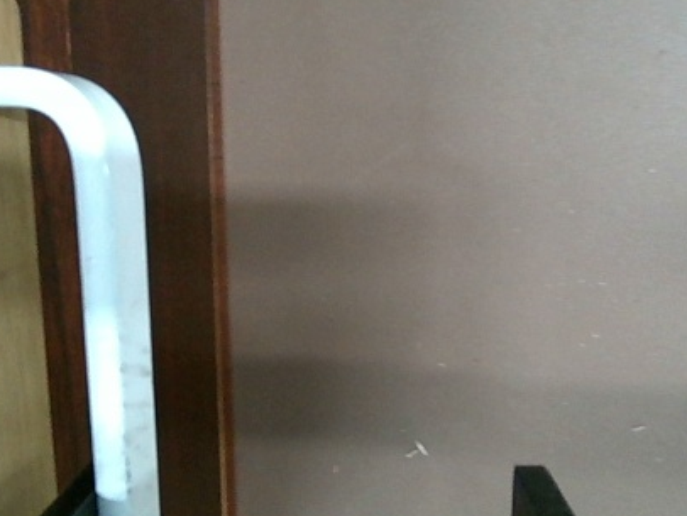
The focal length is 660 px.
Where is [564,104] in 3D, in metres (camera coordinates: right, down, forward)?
(0.082, -0.057, 0.241)

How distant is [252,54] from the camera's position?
0.267 meters

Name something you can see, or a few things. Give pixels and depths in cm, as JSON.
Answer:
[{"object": "handle", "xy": [122, 313], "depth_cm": 12.9}]

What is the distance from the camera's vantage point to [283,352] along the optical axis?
288 mm

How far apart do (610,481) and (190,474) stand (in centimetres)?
16.6

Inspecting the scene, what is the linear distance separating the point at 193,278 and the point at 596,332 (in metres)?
0.157

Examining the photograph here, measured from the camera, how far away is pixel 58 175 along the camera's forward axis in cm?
15.2

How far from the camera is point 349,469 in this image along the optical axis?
0.950 feet

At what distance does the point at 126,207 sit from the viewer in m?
0.128

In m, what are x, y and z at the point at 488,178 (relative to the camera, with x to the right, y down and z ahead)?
(0.056, -0.031, 0.253)

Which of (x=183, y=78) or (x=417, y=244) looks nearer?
(x=183, y=78)

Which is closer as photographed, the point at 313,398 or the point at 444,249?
the point at 444,249

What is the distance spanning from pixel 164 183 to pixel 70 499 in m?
0.121

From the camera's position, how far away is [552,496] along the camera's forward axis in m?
0.132

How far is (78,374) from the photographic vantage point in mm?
162

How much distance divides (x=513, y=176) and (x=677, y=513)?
15.0 centimetres

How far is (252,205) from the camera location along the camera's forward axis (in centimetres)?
27.9
